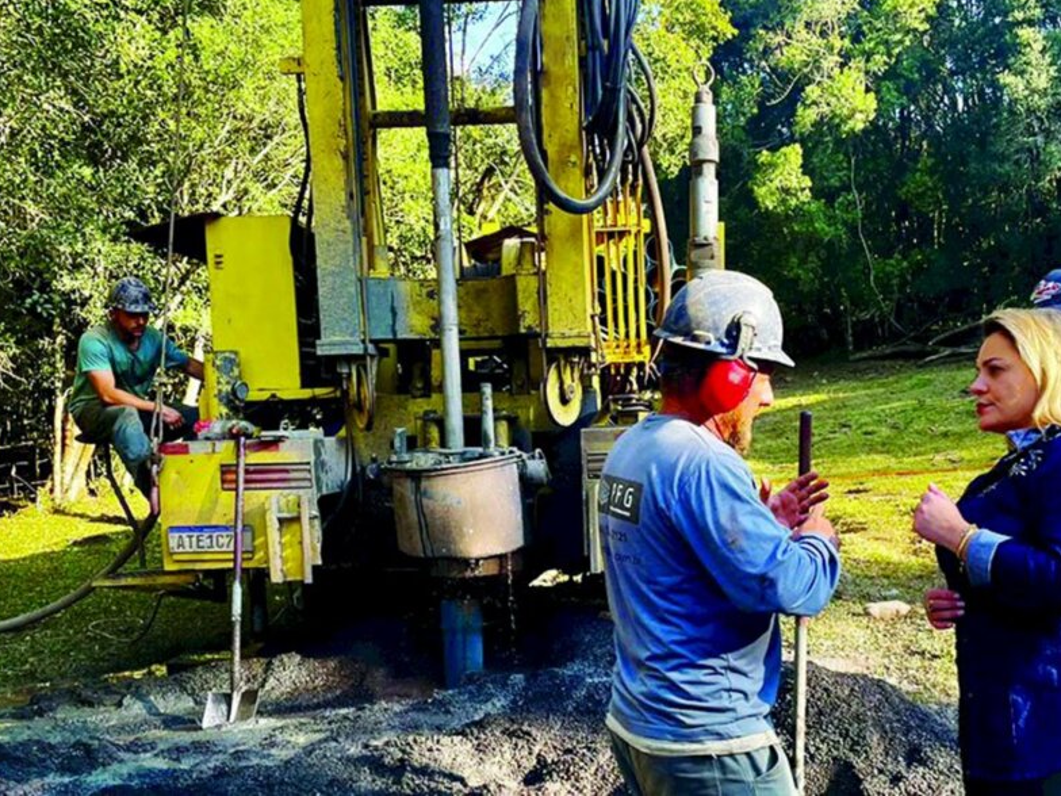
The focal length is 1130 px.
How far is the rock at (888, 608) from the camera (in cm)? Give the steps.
Endpoints: (865, 612), (912, 608)
Physical size ≈ 25.7 cm
Apparent size = √((912 - 865)² + (612 - 608)²) = 47 px
Depth = focal length × physical size / apparent size = 1130 × 25.7 / 47 = 617.9 cm
